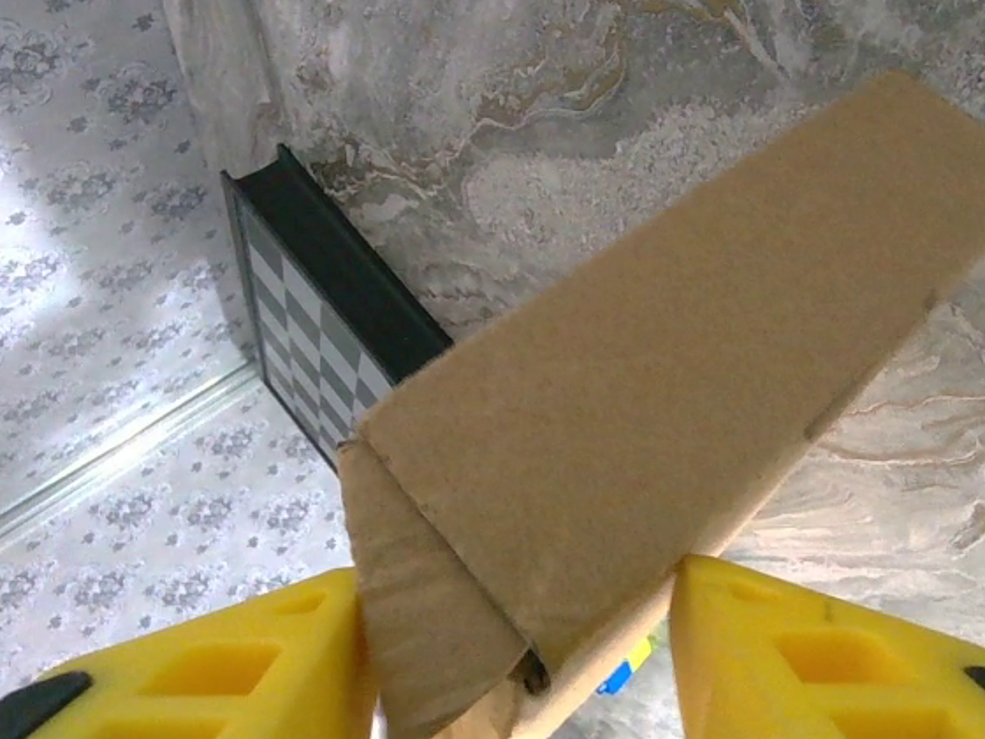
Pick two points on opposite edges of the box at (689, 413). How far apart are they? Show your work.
True size ≈ 4.3 cm
Edges: (590, 262), (753, 511)
Apparent size = √((753 - 590)² + (511 - 262)²) = 298 px
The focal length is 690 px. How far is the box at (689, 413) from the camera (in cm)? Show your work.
Depth = focal length × true size / apparent size = 690 × 4.3 / 298 = 10.0 cm
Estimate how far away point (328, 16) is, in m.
0.308
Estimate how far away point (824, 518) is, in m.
0.247
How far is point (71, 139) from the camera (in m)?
0.483
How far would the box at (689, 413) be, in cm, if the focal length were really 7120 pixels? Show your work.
Depth = focal length × true size / apparent size = 7120 × 4.3 / 298 = 102.7 cm
